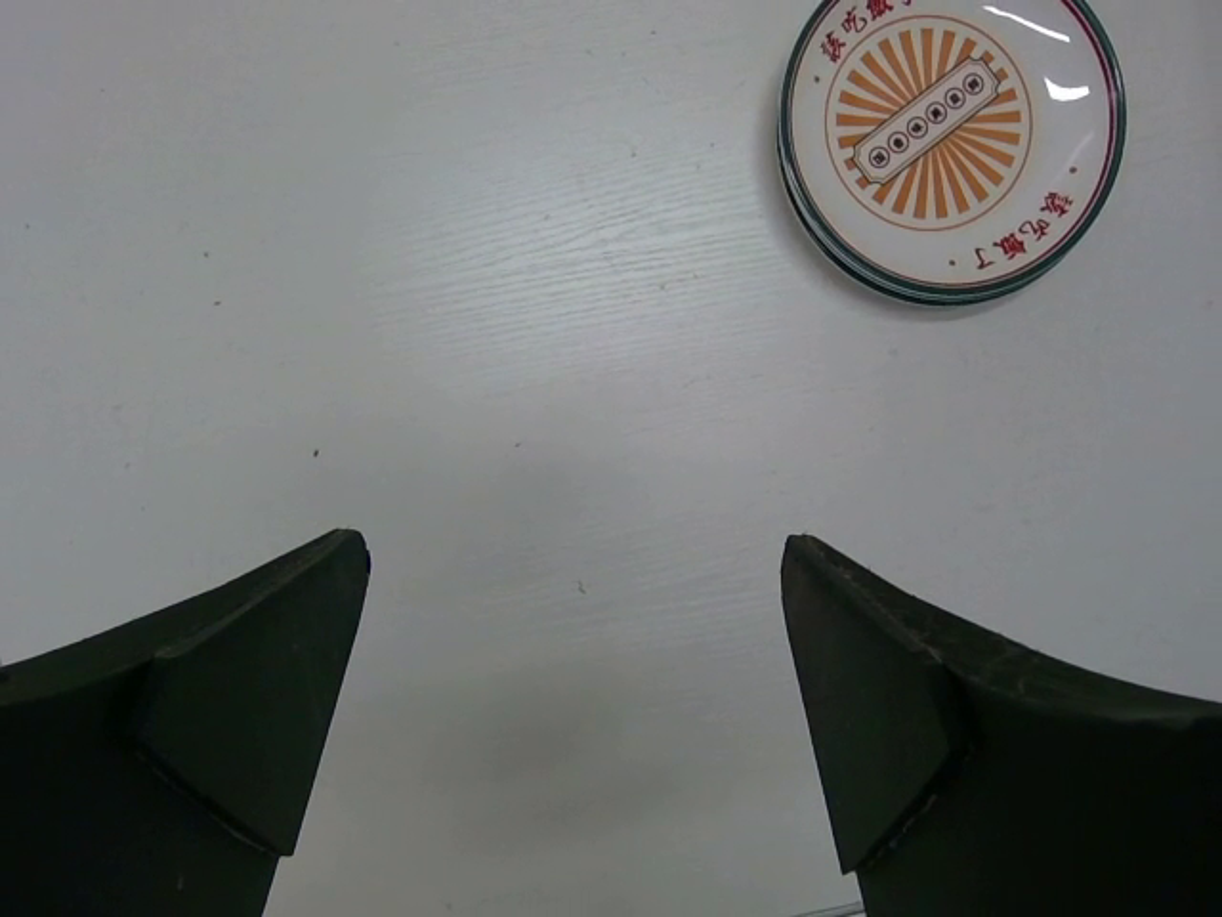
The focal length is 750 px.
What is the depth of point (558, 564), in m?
0.414
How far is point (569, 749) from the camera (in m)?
0.418
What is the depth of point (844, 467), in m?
0.415
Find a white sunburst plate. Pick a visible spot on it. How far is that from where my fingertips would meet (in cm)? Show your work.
Where the fingertips would meet: pixel (569, 550), depth ≈ 14.9 cm
White sunburst plate: pixel (951, 128), depth ≈ 39.2 cm
Forward = object depth − fingertip depth = 39.2 − 14.9 = 24.3 cm
Right of the fingertips ≈ 19.3 cm
Down from the fingertips ≈ -19.5 cm
Total distance = √(forward² + right² + down²) = √(24.3² + 19.3² + (-19.5)²) = 36.7 cm
